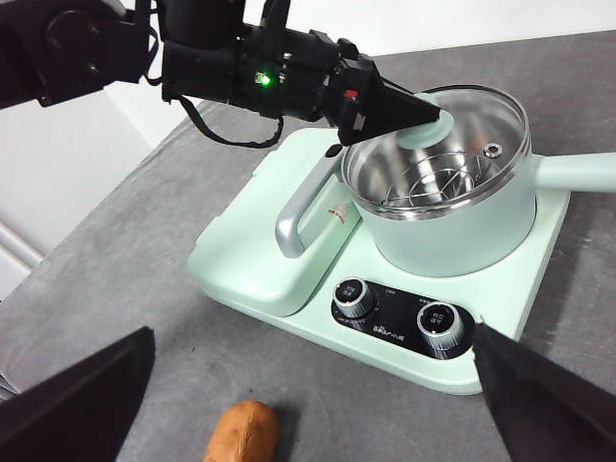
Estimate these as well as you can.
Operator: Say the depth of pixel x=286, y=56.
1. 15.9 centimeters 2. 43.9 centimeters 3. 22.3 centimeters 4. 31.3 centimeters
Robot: 4.
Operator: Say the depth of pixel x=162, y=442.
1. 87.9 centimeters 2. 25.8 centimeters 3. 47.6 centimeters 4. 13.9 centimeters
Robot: 3.
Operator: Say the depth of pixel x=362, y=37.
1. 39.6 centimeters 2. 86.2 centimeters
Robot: 2.
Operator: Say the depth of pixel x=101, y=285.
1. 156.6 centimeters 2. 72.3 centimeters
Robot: 2.
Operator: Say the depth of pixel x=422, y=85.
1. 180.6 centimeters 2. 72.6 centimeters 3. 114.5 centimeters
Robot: 2.
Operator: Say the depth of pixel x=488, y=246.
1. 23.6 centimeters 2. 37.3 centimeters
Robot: 2.
